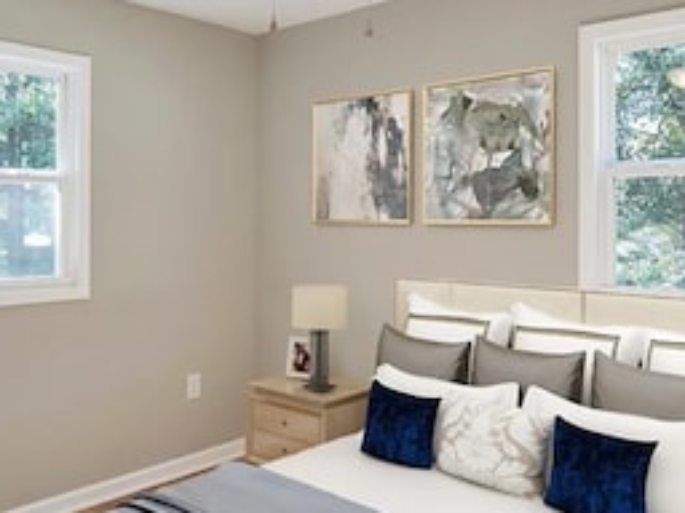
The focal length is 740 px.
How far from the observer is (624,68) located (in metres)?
3.22

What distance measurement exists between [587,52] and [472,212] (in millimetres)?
890

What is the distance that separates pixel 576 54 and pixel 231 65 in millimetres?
2015

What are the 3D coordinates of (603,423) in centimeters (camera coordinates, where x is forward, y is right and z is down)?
(243, 78, 50)

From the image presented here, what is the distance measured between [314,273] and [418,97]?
1.18 m

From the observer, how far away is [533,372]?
282 cm

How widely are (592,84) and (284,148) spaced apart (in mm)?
1831

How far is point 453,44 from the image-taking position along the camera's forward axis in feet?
11.9

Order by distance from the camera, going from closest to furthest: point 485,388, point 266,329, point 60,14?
1. point 485,388
2. point 60,14
3. point 266,329

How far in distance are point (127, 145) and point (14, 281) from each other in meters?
0.93

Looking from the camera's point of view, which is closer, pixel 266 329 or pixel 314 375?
pixel 314 375

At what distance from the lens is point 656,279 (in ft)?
10.5

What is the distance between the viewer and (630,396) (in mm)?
2612

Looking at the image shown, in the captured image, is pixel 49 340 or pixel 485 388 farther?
pixel 49 340

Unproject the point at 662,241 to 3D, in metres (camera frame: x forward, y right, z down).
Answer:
(3.18, 1.29, -0.08)

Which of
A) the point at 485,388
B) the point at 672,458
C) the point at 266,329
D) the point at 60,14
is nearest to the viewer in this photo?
the point at 672,458

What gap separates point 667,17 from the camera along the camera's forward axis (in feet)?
9.83

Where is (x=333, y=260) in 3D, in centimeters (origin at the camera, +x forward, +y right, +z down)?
(418, -7, 1)

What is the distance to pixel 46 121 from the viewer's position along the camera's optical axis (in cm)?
350

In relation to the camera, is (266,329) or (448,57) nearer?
(448,57)

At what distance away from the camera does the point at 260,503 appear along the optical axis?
7.60 ft

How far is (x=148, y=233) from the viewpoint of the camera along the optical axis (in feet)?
13.0

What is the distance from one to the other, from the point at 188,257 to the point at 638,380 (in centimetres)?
245
